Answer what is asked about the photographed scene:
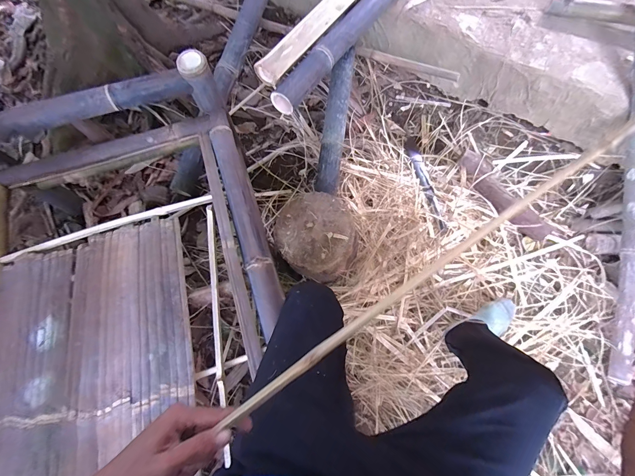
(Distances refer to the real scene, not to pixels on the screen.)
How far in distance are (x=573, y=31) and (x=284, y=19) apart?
46.38 inches

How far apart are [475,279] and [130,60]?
161.3 centimetres

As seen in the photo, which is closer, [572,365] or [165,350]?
[165,350]

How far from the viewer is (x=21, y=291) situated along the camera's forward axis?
0.70 metres

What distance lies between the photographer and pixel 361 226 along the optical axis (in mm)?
1025

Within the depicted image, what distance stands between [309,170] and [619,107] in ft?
3.41

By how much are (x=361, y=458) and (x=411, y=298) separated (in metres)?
0.56

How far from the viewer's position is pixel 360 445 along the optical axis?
0.49 m

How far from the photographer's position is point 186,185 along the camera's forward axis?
115.4 cm

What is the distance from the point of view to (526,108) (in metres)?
1.10

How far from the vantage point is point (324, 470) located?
46.9 cm

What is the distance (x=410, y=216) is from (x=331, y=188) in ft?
0.97

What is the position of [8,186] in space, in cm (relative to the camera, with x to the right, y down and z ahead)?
(-81.5, -13.6, 77.8)

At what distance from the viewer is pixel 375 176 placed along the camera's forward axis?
1.12 metres

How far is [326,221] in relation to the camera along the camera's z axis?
0.89m

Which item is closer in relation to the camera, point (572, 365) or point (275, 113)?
point (572, 365)

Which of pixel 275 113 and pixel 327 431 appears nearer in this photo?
pixel 327 431

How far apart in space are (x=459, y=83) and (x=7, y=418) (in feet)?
5.37

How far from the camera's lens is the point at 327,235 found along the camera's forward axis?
2.851ft

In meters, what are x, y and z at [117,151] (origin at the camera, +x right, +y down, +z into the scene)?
(-0.567, -0.245, 0.834)

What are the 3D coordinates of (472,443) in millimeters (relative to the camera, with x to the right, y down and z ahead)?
(240, 319, 457)

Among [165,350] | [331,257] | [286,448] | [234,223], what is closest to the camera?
[286,448]

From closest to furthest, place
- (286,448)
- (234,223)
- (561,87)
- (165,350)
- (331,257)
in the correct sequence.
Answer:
(286,448) → (165,350) → (234,223) → (331,257) → (561,87)
